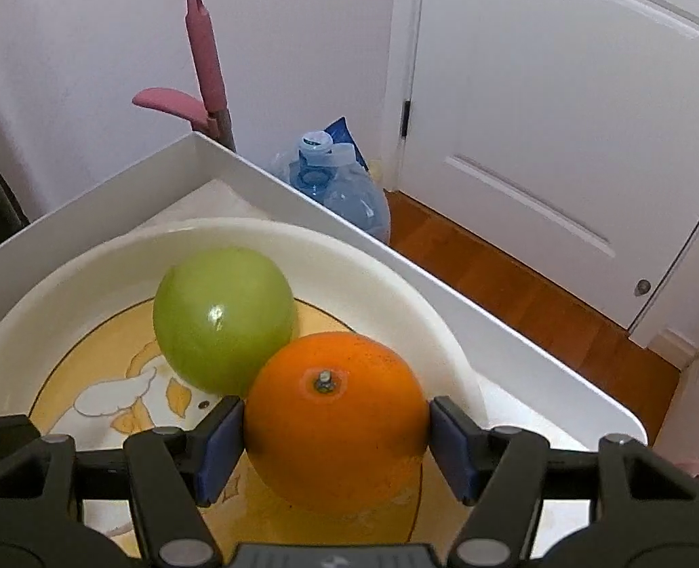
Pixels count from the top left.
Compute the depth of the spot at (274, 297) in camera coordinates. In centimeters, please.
17.5cm.
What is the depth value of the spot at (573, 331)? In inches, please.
It's roughly 46.0in from the lens.
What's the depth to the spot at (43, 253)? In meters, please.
About 0.216m from the camera.
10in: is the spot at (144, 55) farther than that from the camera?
yes
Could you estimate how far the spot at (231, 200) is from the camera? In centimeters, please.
Maybe 26.0cm.
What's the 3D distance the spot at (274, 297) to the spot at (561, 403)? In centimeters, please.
Straight line: 11.9cm.
